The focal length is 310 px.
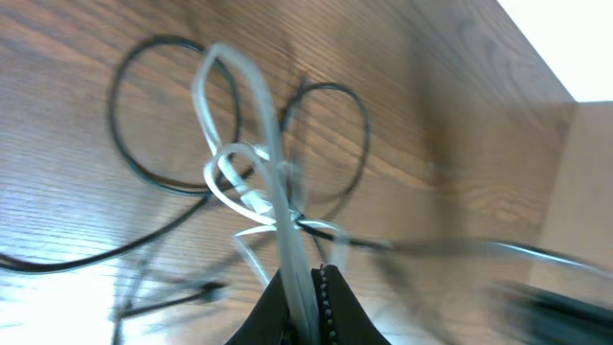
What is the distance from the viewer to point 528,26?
56.8 centimetres

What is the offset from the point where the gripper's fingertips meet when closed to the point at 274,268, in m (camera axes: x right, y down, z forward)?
(-0.037, 0.074, 0.254)

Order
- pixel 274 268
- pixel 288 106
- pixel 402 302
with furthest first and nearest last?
pixel 402 302
pixel 274 268
pixel 288 106

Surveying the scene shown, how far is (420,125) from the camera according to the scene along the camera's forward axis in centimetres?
45.5

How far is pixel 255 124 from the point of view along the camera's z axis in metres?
0.310

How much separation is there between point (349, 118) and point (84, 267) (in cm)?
29.9

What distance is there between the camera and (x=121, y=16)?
235 millimetres

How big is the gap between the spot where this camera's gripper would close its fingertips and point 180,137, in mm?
219

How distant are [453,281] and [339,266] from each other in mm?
299

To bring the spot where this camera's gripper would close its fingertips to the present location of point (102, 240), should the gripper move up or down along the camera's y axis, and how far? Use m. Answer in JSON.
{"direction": "down", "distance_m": 0.021}

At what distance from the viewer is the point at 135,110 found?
0.822ft

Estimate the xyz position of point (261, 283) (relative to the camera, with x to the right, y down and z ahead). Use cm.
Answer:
(-5.2, 12.1, 34.3)

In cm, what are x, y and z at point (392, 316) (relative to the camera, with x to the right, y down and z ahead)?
(13.1, 22.6, 48.7)

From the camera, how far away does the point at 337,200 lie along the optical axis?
0.387 m

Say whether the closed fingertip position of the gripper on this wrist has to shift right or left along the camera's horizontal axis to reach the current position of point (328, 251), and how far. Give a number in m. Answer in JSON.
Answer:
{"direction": "right", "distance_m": 0.025}

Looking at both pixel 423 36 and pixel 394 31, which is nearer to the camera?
pixel 394 31

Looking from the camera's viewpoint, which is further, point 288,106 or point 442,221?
point 442,221

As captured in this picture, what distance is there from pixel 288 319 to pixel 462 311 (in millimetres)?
675

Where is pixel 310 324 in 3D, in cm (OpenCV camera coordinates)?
(0.0, 3.4, 7.0)

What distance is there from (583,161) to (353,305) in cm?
95.3

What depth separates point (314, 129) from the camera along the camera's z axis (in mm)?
351

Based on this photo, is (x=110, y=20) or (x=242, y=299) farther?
(x=242, y=299)

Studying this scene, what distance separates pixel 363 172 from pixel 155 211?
247 mm

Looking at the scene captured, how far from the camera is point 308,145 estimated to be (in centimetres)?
35.0

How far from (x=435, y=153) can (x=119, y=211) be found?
42.7 cm

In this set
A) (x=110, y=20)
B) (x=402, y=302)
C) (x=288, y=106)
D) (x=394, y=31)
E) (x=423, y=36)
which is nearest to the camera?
(x=110, y=20)

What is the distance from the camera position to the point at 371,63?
38.3 centimetres
